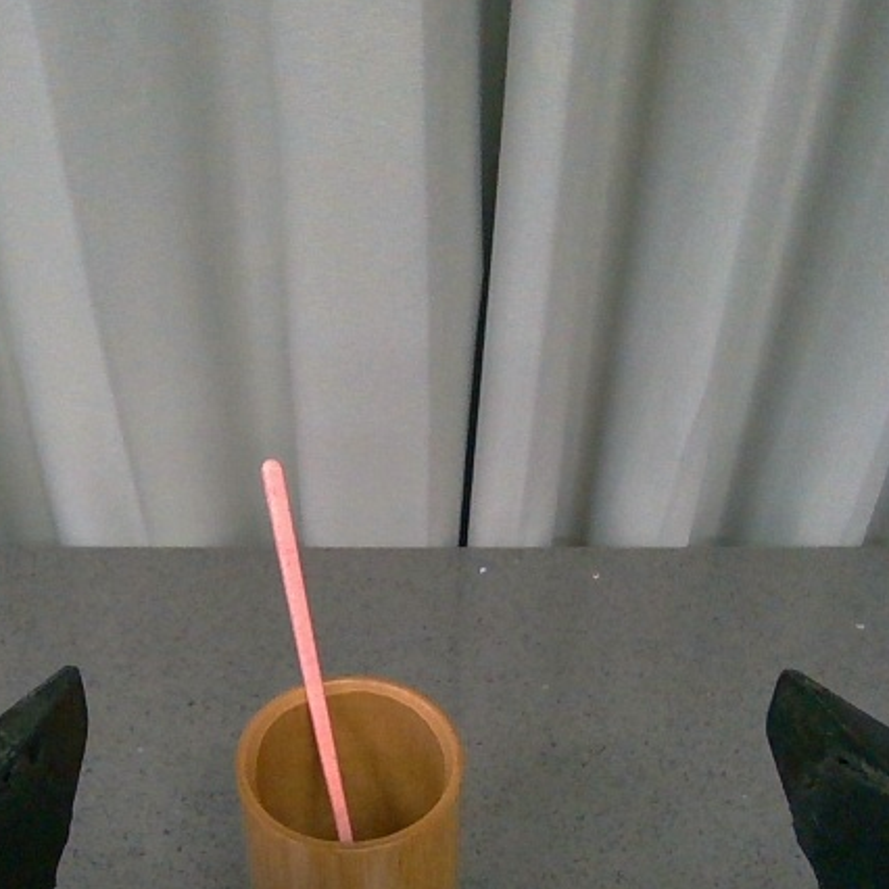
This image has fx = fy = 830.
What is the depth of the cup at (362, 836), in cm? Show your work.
True span ≈ 7.2 cm
Endpoints: (247, 836), (458, 836)
Apparent span = 458 - 247 = 211 px
Depth = focal length · true span / apparent span = 830 · 7.2 / 211 = 28.3 cm
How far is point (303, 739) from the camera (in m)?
0.322
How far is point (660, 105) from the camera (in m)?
0.507
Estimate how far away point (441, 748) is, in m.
0.297
